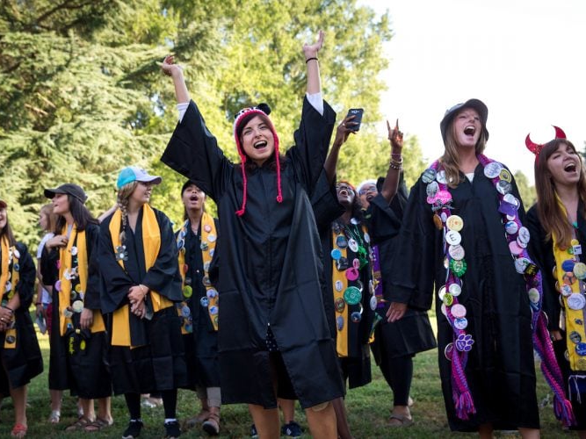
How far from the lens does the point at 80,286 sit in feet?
21.6

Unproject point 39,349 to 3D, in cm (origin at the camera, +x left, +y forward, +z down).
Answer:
(260, 665, 134)

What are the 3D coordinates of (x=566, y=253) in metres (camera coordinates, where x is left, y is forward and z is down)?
(-1.91, 4.59, 0.24)

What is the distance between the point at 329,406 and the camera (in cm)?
363

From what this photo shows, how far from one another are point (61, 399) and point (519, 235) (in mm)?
5294

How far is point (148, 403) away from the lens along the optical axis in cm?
753

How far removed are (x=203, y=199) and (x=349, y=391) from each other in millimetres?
2902

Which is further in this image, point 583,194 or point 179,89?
point 583,194

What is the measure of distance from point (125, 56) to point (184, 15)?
19.7 ft

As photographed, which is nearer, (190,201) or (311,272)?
(311,272)

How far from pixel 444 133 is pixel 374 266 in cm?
210

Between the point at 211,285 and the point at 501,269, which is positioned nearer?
the point at 501,269

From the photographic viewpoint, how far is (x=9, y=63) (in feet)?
58.2

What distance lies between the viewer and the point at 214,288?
21.2 ft

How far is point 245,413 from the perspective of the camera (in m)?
6.79

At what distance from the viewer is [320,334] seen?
11.6 feet

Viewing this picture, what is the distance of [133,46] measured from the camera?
19.3 m

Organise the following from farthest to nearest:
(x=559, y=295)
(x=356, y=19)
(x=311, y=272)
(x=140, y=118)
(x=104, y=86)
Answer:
(x=356, y=19)
(x=140, y=118)
(x=104, y=86)
(x=559, y=295)
(x=311, y=272)

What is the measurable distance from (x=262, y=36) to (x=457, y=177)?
2252cm

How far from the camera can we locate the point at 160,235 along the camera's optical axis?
6.20 metres

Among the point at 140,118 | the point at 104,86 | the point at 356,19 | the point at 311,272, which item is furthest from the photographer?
the point at 356,19

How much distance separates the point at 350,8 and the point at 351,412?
86.1 feet

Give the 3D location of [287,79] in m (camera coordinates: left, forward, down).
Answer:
(0.22, 27.64, -5.93)
